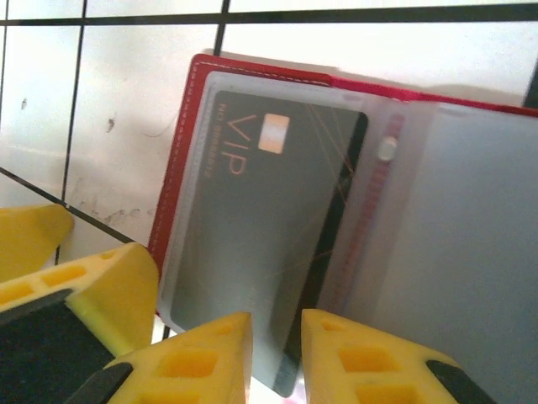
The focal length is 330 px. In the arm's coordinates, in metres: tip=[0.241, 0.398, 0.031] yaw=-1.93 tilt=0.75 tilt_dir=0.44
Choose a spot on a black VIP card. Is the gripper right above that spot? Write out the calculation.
Black VIP card: pixel (261, 228)
Going straight down, the gripper lands at: (289, 321)
Offset right in the picture ≈ -0.008 m
Offset up in the picture ≈ 0.028 m
Picture right, in the arm's axes = (cos(yaw), sin(yaw)) = (cos(-1.93), sin(-1.93)) = (-0.352, -0.936)
Picture up, in the arm's axes = (-sin(yaw), cos(yaw)) = (0.936, -0.352)
Move = offset right * picture right + offset up * picture up = -0.008 * (-0.352, -0.936) + 0.028 * (0.936, -0.352) = (0.029, -0.002) m
New position = tip + move = (0.241, 0.398) + (0.029, -0.002) = (0.270, 0.396) m
Length of the move = sqrt(0.029^2 + (-0.002)^2) = 0.029 m
Lined up (within 0.02 m)? 0.029 >= 0.02, so no
